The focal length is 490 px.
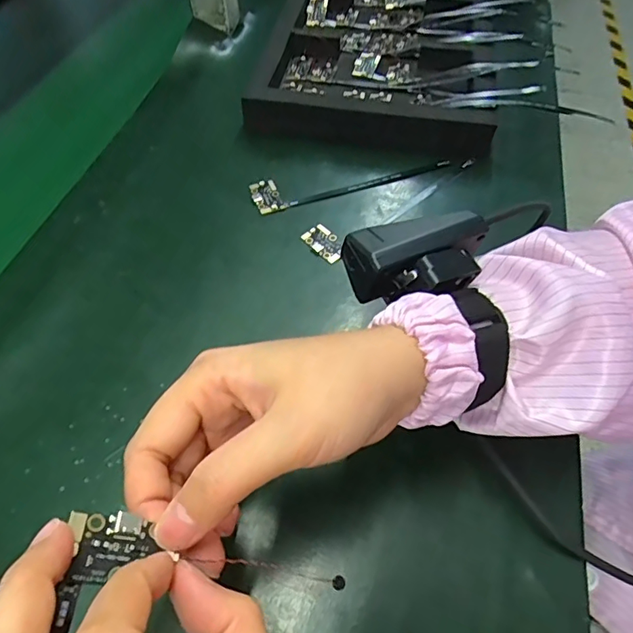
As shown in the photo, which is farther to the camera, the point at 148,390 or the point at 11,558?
the point at 148,390

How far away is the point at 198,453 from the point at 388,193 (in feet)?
0.907

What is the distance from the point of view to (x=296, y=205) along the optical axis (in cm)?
39.4

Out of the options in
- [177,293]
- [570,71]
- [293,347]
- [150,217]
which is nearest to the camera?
[293,347]

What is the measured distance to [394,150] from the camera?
1.414ft

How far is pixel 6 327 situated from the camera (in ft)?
1.047

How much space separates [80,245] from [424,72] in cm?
36.0

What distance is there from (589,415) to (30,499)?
282 millimetres

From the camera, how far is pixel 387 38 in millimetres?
514

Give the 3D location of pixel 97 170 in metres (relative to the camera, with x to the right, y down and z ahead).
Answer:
(-0.181, -0.121, 0.406)

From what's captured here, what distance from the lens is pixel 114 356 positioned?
31.3 centimetres

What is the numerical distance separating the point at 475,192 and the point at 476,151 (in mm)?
39

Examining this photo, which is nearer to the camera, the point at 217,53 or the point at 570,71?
the point at 217,53

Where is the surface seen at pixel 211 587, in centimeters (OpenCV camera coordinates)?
(-3.4, 8.7, 15.8)

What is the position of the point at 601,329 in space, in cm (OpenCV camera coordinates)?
(13.0, 0.6, 22.3)

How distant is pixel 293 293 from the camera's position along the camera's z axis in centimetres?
34.5

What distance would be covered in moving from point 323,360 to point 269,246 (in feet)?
0.658

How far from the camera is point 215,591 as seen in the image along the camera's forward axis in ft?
0.515

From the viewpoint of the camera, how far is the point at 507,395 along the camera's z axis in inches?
8.87

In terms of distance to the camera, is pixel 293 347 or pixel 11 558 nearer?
pixel 293 347

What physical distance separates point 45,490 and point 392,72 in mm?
452

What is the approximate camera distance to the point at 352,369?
18.5cm

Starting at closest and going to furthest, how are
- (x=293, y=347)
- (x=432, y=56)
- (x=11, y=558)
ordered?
(x=293, y=347) < (x=11, y=558) < (x=432, y=56)
